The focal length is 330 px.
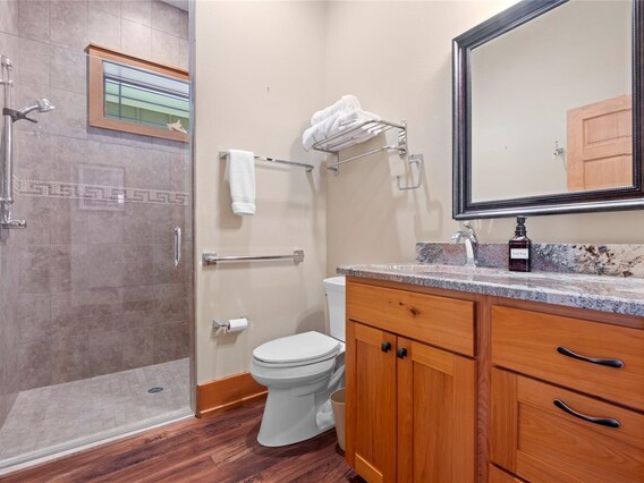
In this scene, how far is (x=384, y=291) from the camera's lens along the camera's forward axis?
1.13 meters

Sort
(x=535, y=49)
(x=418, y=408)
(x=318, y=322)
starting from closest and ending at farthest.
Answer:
1. (x=418, y=408)
2. (x=535, y=49)
3. (x=318, y=322)

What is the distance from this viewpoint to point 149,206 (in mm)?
2497

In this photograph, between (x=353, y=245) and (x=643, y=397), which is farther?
(x=353, y=245)

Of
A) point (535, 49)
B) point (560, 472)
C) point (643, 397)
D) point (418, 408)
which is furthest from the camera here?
point (535, 49)

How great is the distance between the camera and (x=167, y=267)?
8.39 ft

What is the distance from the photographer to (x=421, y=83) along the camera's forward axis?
168cm

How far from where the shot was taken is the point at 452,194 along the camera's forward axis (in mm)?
1508

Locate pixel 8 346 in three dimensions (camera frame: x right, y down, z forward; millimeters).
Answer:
(-1749, 586, 1851)

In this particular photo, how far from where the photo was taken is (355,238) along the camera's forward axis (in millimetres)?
2105

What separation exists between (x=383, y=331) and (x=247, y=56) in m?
1.84

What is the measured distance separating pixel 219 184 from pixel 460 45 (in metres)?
1.41

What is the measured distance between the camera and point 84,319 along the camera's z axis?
2.28 m

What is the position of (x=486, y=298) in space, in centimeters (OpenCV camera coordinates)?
(42, 15, 84)

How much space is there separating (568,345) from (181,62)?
3.10 metres

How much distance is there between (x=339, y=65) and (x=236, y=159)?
102cm

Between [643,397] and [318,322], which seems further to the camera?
[318,322]

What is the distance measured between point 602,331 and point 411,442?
651 millimetres

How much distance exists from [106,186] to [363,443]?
91.2 inches

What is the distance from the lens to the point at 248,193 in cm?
190

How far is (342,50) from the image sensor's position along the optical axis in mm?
2204

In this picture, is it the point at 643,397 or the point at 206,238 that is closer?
the point at 643,397

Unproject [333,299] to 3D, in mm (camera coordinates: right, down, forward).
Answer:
(69, 332, 1864)
